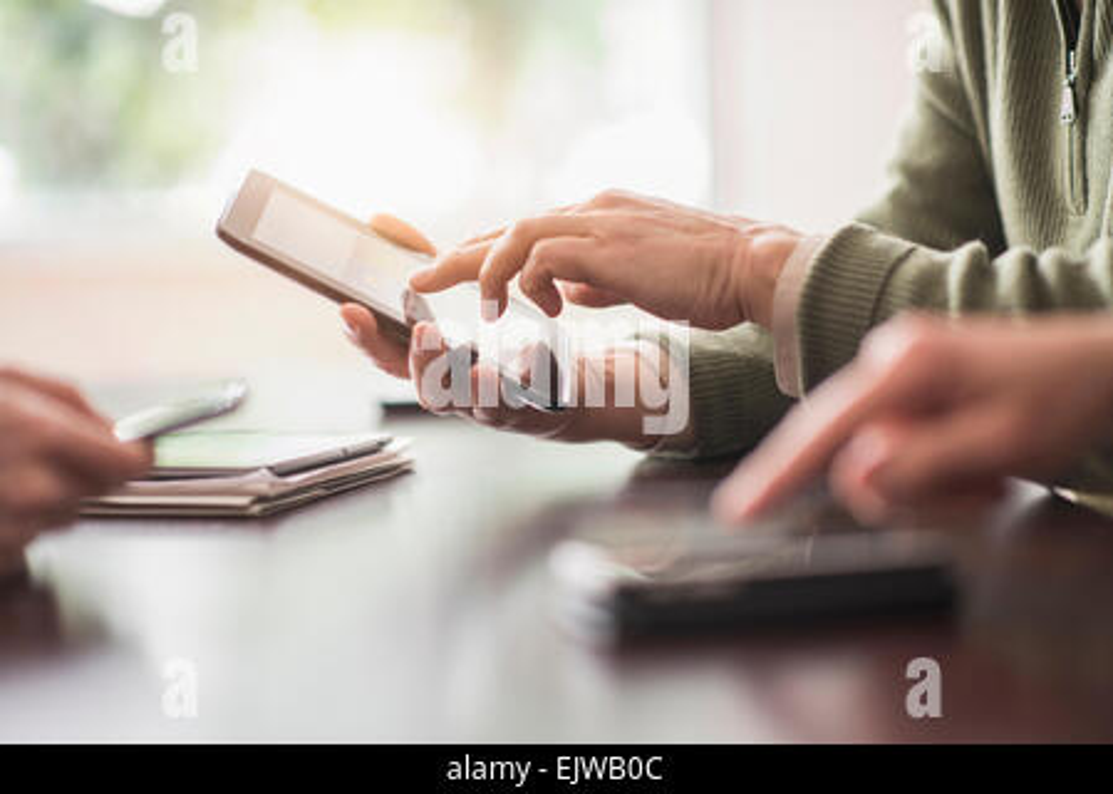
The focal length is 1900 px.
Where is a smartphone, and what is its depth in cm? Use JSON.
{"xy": [744, 576], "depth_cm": 61.8}
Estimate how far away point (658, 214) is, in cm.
82.7
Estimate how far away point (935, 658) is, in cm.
58.9
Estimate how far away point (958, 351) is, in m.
0.58
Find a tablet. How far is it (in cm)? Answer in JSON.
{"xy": [382, 281], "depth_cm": 88.3}
